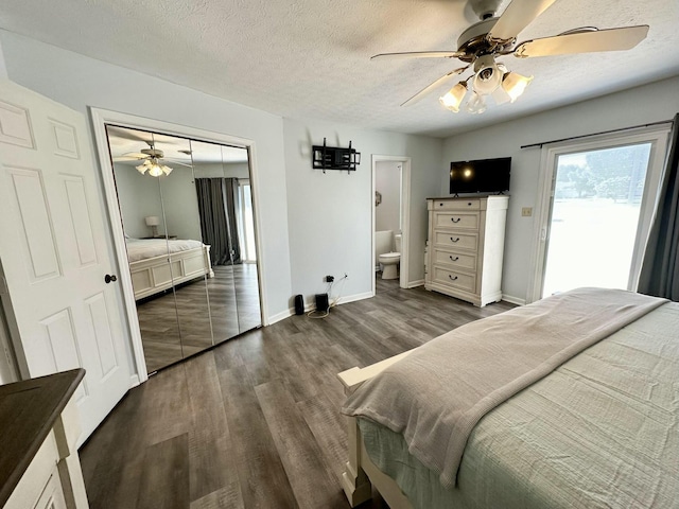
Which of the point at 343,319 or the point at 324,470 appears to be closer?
the point at 324,470

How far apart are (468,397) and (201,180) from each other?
2.51 meters

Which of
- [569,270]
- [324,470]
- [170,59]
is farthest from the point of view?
[569,270]

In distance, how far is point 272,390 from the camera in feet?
6.62

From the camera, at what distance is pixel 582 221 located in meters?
2.92

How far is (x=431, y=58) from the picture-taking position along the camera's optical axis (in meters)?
1.83

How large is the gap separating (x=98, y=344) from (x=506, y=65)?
3.49 metres

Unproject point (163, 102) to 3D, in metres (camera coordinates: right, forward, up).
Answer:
(-1.35, 2.06, 1.17)

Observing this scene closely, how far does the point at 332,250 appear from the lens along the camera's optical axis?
11.6 feet

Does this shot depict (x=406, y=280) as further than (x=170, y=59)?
Yes

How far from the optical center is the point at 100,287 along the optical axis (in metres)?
1.79

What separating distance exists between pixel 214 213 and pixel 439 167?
3.49 meters

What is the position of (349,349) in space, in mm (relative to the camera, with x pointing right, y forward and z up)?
(96, 2551, -902)

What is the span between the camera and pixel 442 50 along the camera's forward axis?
175 centimetres

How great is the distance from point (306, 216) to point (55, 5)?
2.34 meters

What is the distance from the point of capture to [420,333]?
283 cm

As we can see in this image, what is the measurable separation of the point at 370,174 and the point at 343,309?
1.86m

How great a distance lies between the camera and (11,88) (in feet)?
4.13

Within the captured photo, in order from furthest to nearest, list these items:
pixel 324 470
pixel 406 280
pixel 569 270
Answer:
1. pixel 406 280
2. pixel 569 270
3. pixel 324 470

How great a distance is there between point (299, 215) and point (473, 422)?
9.17 ft

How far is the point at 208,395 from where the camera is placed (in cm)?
198

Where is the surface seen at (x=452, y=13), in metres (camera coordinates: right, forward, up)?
(0.58, 1.38, 1.24)

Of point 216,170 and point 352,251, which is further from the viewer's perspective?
point 352,251
